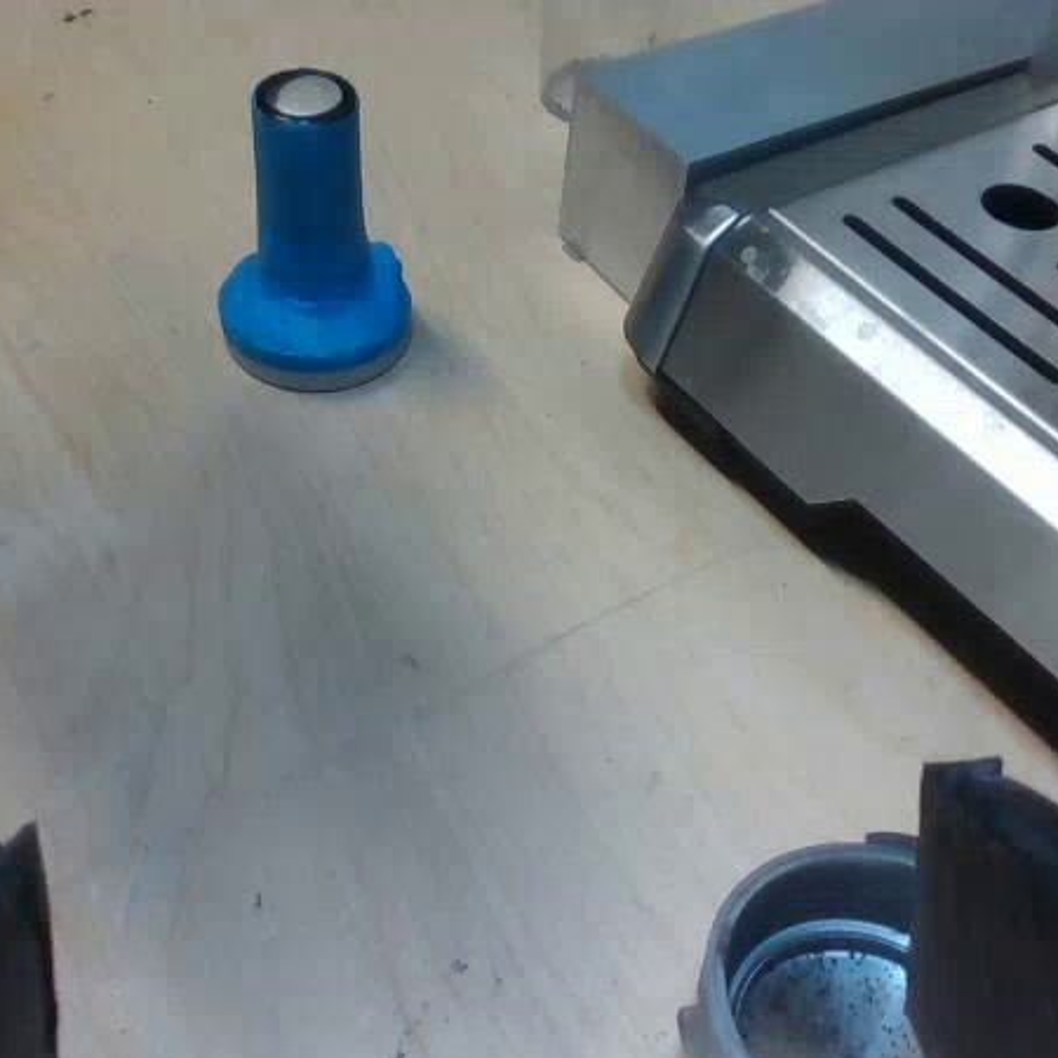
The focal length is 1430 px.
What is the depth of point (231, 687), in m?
0.308
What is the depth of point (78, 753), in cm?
29.6
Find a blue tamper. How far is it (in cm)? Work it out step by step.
Pixel: (316, 238)
Edges: (316, 69), (316, 391)
Span in the image = 391 - 69 = 322 px
Real span: about 7.8 cm
Depth = focal length * real span / span in the image = 1430 * 7.8 / 322 = 34.6 cm
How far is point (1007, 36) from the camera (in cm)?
40.9
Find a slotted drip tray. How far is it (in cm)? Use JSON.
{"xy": [995, 309], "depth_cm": 31.4}
